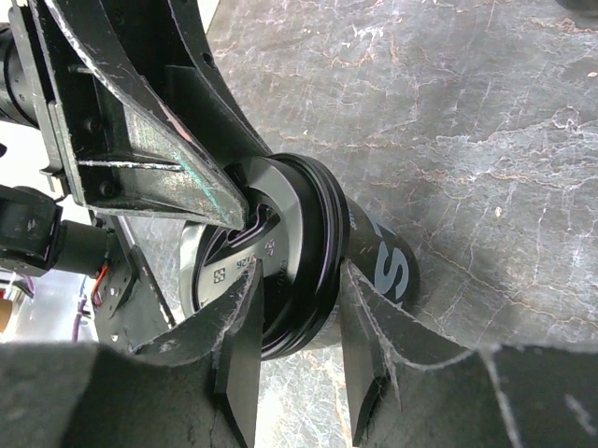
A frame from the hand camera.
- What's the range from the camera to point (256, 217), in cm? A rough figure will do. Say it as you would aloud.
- Seventeen centimetres
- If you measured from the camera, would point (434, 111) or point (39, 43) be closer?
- Point (39, 43)
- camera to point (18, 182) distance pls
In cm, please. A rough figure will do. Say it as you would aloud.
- Seventy-two centimetres
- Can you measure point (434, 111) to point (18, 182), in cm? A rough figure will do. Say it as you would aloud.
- Seventy-five centimetres
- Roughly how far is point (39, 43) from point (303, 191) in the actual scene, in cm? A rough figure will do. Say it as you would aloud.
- Thirteen centimetres
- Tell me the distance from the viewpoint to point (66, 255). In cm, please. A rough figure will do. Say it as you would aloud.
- Forty-eight centimetres
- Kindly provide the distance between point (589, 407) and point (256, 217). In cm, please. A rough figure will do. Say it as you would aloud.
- Fourteen centimetres
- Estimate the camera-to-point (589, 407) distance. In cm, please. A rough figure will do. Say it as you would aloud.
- Three centimetres
